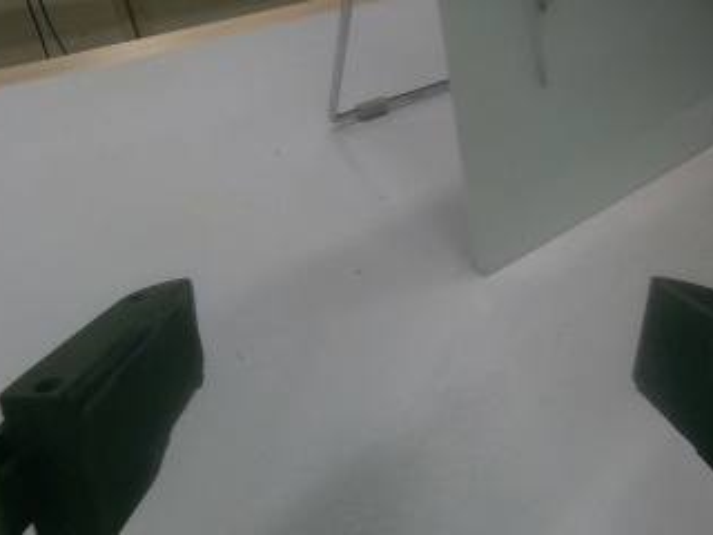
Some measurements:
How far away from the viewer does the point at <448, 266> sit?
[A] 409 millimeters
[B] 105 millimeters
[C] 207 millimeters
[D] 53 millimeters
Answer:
[C]
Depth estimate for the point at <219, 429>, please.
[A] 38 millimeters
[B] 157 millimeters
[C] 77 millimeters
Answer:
[B]
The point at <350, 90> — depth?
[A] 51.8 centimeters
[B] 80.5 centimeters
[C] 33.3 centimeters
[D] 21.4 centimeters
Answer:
[C]
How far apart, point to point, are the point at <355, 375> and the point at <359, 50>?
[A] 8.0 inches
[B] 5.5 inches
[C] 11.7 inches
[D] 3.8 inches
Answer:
[C]
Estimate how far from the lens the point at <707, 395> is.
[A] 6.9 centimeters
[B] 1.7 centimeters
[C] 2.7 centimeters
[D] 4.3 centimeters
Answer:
[A]
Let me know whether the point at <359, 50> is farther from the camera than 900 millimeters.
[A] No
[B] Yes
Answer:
[A]
